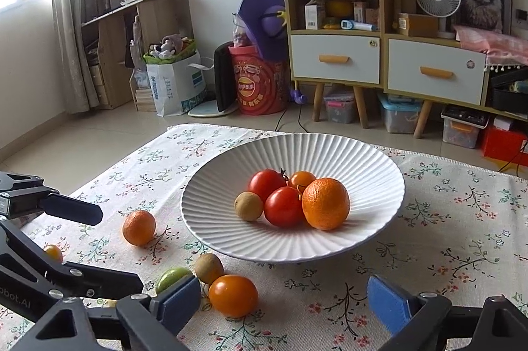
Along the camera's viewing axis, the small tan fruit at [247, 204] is 28.0 centimetres out.
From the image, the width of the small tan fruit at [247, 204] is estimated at 2.6 centimetres.
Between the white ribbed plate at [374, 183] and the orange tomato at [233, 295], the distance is 17.0 centimetres.
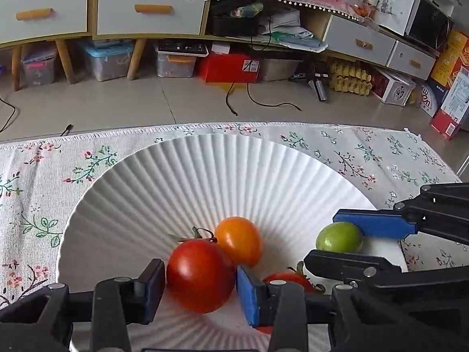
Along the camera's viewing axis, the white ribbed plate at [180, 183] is 20.5 centimetres out.
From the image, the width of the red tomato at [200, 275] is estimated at 3.4 centimetres.
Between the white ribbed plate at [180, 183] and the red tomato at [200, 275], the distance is 7.9 centimetres.
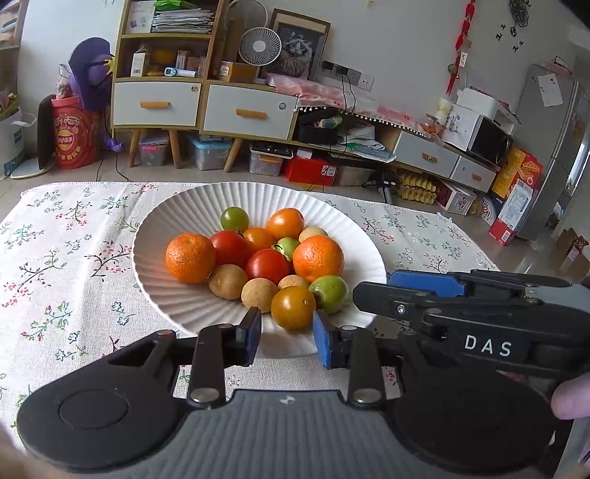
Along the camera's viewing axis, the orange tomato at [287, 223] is 25.0 centimetres out.
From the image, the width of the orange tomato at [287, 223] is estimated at 3.5 centimetres.
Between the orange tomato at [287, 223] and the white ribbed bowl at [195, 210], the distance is 9.0 centimetres.
